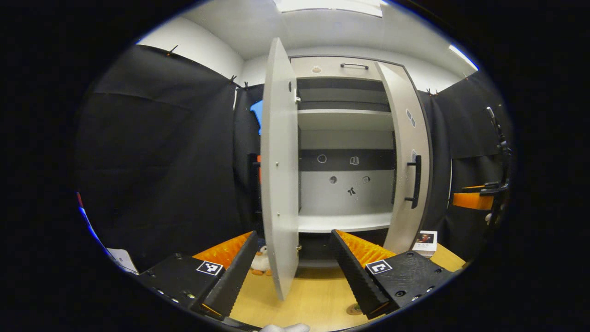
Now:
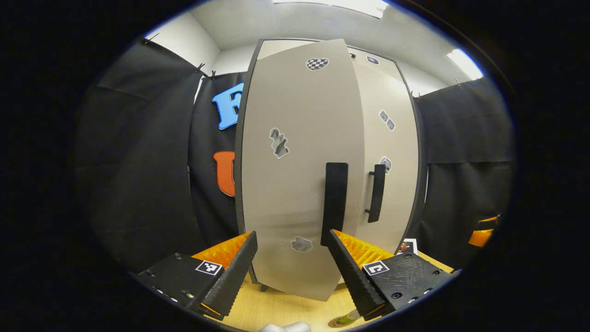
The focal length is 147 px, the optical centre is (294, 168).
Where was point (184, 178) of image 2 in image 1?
[229, 178]
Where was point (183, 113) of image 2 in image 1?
[225, 122]
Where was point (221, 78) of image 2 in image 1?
[255, 89]
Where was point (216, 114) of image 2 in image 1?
[255, 121]
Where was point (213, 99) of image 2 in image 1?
[250, 108]
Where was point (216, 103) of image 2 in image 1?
[254, 111]
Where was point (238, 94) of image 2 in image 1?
hidden
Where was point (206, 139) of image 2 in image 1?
[248, 144]
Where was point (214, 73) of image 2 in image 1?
[246, 84]
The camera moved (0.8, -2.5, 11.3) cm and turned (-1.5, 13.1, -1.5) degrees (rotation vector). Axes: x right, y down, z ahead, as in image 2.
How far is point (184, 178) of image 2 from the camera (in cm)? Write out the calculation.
In image 1: (229, 178)
Lens distortion: too large to triangulate
Estimated depth ~ 68.4 cm
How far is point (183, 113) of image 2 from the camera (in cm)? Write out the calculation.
In image 1: (225, 122)
Lens distortion: too large to triangulate
Estimated depth ~ 63.2 cm
